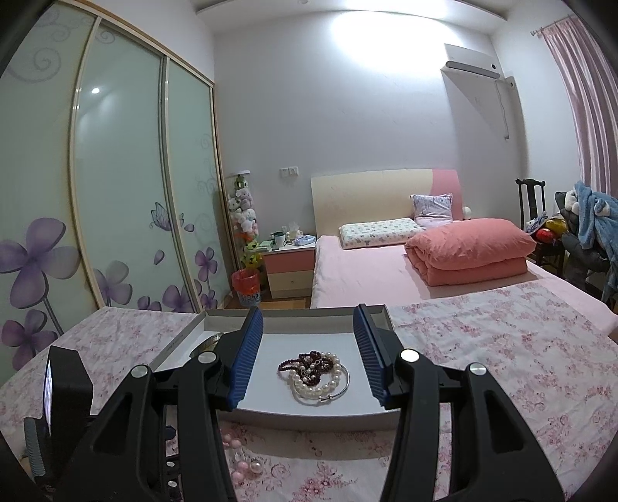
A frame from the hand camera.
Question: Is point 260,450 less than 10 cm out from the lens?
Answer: No.

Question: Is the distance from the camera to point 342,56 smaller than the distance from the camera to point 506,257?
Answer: No.

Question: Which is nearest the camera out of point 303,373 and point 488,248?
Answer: Point 303,373.

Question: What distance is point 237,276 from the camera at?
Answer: Approx. 206.3 cm.

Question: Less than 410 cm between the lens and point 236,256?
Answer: Yes.

